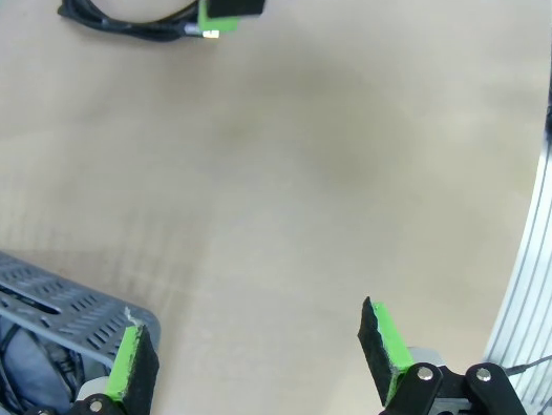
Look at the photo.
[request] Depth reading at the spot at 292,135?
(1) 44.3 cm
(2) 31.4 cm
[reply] 2
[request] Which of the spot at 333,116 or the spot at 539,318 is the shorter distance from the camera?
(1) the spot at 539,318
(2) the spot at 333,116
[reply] 2
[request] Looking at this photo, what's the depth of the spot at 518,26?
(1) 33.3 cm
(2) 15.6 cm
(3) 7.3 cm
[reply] 1
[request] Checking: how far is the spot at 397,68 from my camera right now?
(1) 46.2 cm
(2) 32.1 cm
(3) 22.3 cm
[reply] 2
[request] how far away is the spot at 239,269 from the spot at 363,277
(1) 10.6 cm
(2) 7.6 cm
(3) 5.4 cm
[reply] 1
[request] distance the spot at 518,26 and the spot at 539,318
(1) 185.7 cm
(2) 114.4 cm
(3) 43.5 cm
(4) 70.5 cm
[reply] 3
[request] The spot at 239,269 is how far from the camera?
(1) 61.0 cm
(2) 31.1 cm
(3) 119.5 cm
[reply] 2
